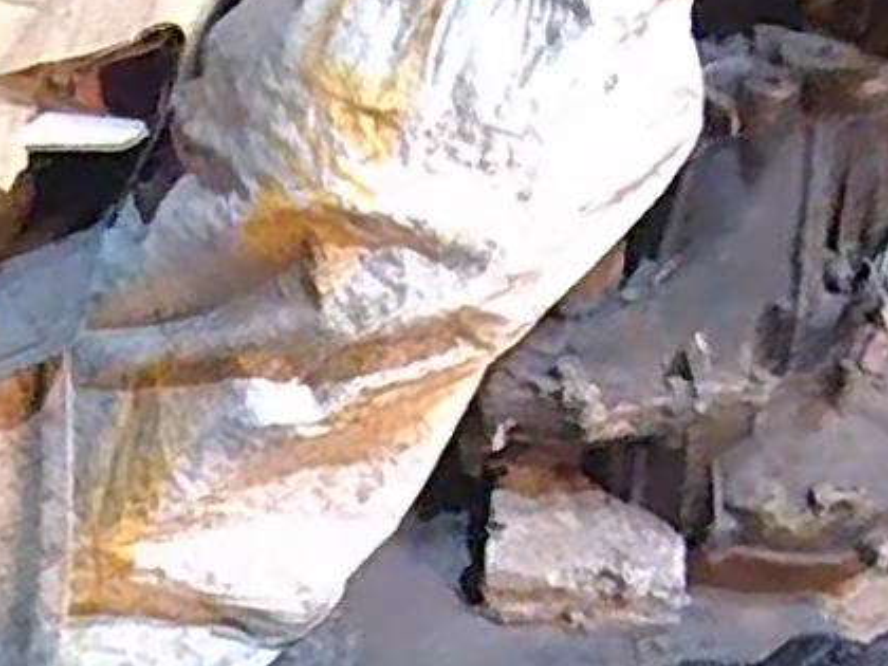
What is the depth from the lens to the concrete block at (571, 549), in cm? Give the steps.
Opposite edges: (482, 555), (686, 558)
Real size across the line of sight ≈ 17.1 cm
Size in the image = √((686 − 482)² + (558 − 555)²) = 204 px
Focal length ≈ 1240 px
Depth = focal length × real size / size in the image = 1240 × 17.1 / 204 = 103.9 cm
